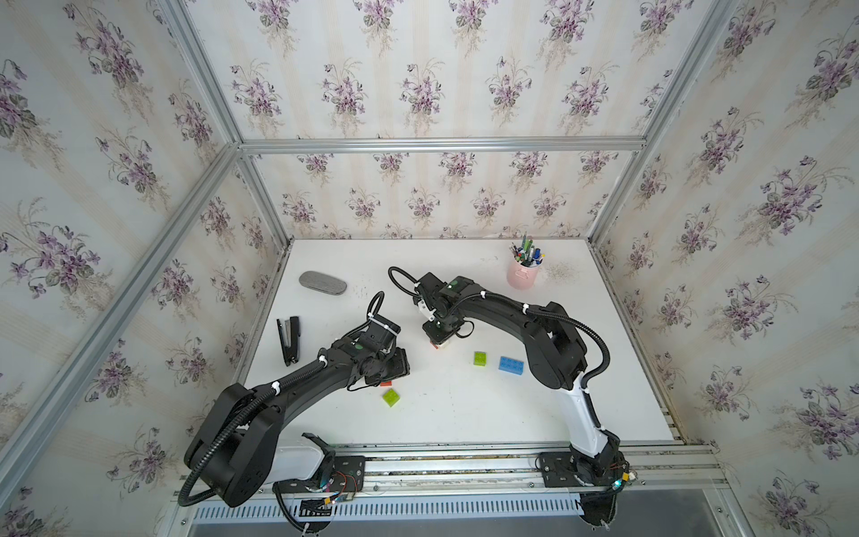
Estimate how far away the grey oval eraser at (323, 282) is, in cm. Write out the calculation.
Physical span ~ 16.4 cm
Edges: (300, 275), (346, 289)
Span in pixels = sqrt((346 - 300)**2 + (289 - 275)**2) = 48 px
Focal length ~ 330 px
Distance = focal length * physical span / span in pixels = 330 * 16.4 / 48 = 112.7 cm
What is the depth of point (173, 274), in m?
0.74
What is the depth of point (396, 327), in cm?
70.6
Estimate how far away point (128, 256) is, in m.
0.63
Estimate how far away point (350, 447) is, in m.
0.80
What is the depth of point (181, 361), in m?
0.76
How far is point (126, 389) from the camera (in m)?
0.62
